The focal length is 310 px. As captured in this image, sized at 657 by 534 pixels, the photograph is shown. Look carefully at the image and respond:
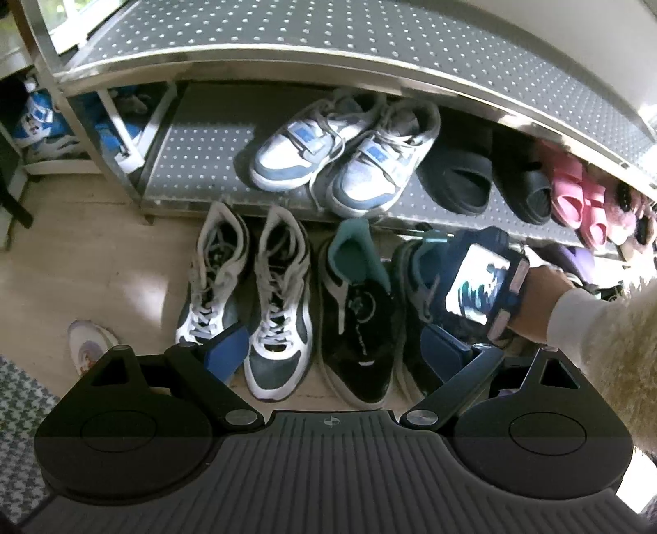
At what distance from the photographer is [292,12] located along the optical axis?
231 millimetres

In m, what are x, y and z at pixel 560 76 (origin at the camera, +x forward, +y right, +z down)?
(0.307, 0.344, -0.278)

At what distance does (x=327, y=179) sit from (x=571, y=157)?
569 mm

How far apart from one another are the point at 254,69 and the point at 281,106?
34.7 cm

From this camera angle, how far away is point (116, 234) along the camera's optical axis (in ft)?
1.45

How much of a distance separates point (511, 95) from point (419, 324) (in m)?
0.30

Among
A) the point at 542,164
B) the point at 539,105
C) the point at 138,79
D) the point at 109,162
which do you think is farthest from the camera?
the point at 542,164

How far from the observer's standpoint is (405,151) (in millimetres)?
417

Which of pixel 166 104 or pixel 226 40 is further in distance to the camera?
pixel 166 104

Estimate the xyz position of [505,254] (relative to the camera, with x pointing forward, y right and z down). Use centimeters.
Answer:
(27.5, 17.2, -0.4)

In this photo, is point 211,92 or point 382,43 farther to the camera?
point 211,92

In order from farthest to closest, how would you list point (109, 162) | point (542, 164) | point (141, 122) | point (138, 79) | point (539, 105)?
point (542, 164) → point (141, 122) → point (109, 162) → point (539, 105) → point (138, 79)

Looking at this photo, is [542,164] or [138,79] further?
[542,164]

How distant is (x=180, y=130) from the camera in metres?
0.47

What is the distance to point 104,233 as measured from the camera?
0.44 metres

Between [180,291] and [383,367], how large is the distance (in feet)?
1.06

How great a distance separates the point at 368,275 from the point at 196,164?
1.081 ft

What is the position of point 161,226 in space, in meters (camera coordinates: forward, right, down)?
(0.462, -0.299, -0.055)

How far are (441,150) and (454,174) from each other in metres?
0.05

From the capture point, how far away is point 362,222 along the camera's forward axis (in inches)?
15.80

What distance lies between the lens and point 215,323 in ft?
1.20

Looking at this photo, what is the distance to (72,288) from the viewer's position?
0.39m

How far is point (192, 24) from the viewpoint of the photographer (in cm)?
20.9
